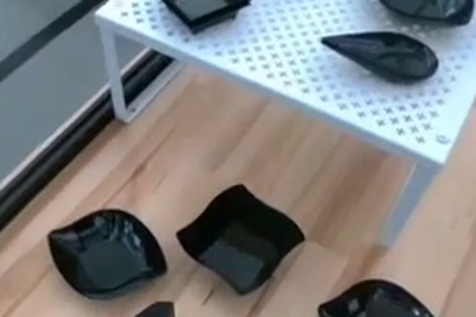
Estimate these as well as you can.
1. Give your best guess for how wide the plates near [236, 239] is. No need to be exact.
8 centimeters
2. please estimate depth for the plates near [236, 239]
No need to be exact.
48 centimeters
